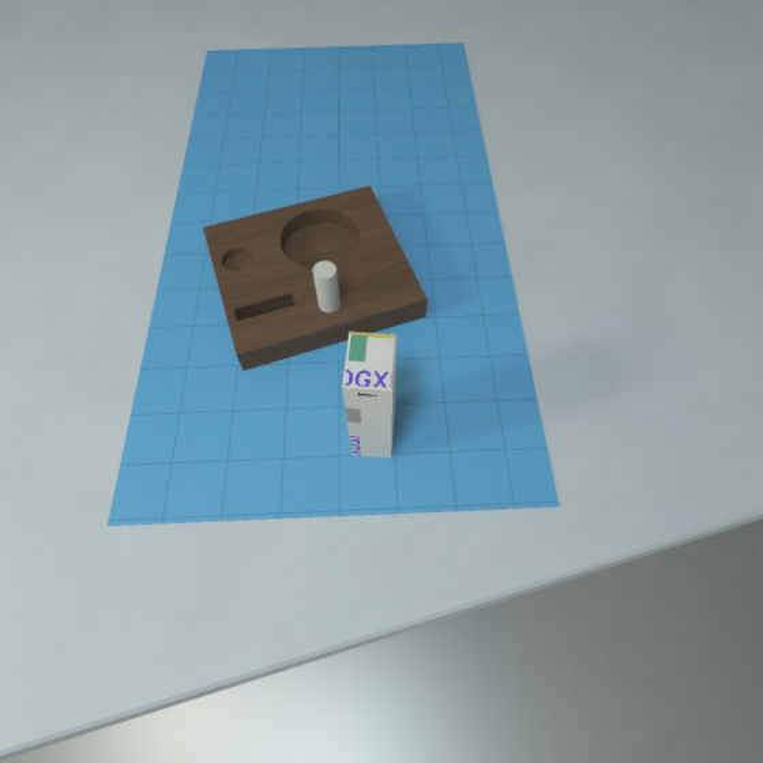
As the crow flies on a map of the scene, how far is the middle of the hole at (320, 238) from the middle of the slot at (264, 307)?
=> 6.6cm
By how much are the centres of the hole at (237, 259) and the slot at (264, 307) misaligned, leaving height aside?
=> 4.6cm
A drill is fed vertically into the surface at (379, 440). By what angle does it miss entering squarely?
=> 90°
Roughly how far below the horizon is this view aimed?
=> 60°
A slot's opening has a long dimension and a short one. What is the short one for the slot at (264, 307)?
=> 1.0cm
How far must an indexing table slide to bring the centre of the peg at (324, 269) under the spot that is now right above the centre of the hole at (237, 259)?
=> 7.3cm
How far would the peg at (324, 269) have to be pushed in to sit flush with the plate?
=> 3.2cm
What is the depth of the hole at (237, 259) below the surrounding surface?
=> 0.6cm
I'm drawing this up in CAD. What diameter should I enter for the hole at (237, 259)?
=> 2.0cm
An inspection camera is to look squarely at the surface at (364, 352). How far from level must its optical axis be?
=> 90°
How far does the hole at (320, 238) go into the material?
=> 1.3cm
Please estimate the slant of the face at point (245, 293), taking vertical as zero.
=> 90°
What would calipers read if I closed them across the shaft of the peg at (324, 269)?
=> 1.4cm
